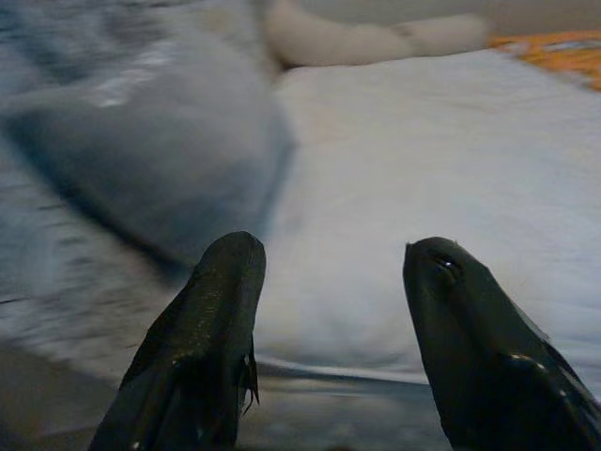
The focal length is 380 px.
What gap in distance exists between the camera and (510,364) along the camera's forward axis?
5.9 cm

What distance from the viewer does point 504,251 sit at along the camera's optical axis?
0.412 meters

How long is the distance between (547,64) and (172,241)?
106.1cm

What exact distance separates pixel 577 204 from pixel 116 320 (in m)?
0.526

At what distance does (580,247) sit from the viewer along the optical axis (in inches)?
15.98

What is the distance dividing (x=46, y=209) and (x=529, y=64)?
1.150 metres

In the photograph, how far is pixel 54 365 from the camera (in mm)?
274

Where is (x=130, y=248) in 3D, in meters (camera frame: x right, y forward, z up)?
(-0.165, 0.363, -0.020)

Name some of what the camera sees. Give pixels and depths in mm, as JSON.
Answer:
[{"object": "grey pillow", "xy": [150, 161], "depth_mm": 341}]

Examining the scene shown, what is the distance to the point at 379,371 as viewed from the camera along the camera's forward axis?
390 mm

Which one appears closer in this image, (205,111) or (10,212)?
(10,212)

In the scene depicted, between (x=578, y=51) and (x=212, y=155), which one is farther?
(x=578, y=51)

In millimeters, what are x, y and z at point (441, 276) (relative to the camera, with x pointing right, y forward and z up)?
(29, 81, -10)

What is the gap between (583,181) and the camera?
20.01 inches

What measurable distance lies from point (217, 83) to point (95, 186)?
19.3 cm

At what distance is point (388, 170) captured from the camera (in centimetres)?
57.5

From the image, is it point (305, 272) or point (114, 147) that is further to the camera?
point (305, 272)

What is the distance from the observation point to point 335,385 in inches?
15.80
